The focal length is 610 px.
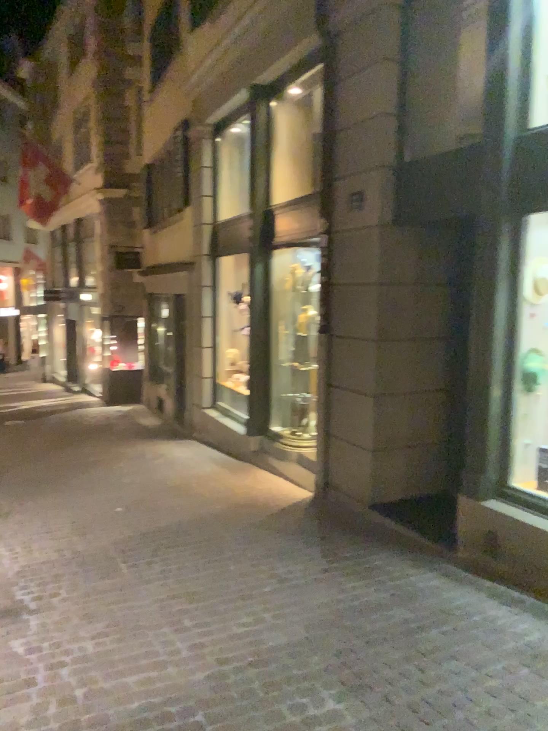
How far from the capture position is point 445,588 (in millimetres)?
3717

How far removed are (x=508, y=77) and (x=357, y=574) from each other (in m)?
3.32

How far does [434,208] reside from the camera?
4.62 m

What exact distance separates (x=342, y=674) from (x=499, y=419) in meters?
2.00

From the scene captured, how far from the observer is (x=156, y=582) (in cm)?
392

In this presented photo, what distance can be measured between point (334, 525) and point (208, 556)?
112 centimetres

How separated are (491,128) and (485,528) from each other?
2.64 meters

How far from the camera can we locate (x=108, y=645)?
3.11m

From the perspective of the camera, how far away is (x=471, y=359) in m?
4.10

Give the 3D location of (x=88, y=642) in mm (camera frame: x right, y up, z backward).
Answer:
(-958, -1480, -3150)

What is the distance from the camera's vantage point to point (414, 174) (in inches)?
190

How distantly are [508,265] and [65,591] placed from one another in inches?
138

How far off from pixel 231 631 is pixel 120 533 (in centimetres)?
194

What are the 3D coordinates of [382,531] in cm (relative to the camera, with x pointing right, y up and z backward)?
(86, -136, -476)

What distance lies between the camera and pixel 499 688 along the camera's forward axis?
8.77 ft

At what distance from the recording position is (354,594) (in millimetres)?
3680

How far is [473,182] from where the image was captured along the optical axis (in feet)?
13.8

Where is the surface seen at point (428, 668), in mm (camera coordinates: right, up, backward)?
(728, -1456, -2842)
